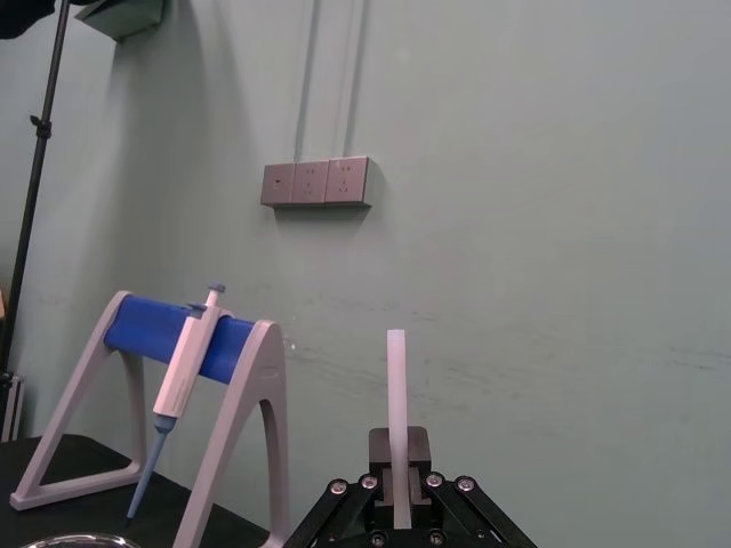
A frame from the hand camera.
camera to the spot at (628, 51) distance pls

Roughly 65.6 centimetres.

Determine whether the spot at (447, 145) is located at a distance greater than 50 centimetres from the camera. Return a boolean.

True

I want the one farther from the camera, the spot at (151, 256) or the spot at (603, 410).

Farther: the spot at (151, 256)

